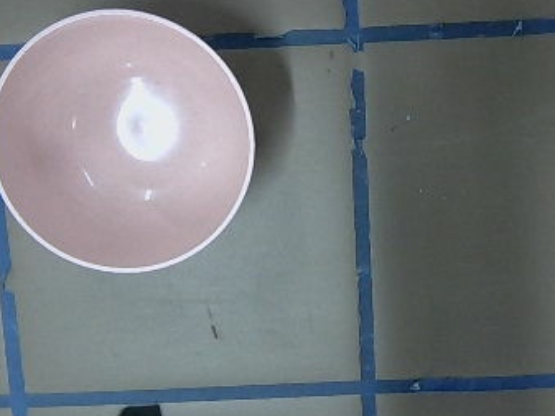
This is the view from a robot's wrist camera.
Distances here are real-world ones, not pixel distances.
The spot at [2, 298] lies at a distance from the spot at [489, 260] of about 32.9 cm.
The direct distance between the spot at [308, 272] and the spot at [155, 48] works out to 17.7 cm.
Between the spot at [68, 406] and the spot at [155, 48], the one more in the foreground is the spot at [155, 48].
The spot at [167, 189] appears at a camera distance of 50.4 cm.
Measured in 3D, the distance from the spot at [68, 406] to the spot at [417, 357] is 24.3 cm.
